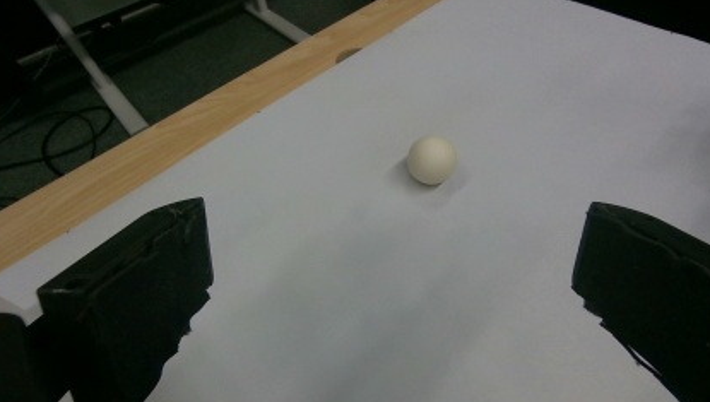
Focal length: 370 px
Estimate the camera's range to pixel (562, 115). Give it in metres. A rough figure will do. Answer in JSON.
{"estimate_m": 0.35}
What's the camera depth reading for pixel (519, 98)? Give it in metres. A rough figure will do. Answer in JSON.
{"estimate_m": 0.37}
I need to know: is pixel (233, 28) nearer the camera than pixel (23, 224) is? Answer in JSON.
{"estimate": false}
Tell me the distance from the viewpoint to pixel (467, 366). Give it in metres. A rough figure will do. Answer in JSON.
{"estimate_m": 0.23}
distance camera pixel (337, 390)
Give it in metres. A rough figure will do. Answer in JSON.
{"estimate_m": 0.23}
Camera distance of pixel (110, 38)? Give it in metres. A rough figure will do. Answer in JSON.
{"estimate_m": 1.76}
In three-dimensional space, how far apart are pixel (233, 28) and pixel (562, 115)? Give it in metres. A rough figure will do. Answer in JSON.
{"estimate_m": 1.77}
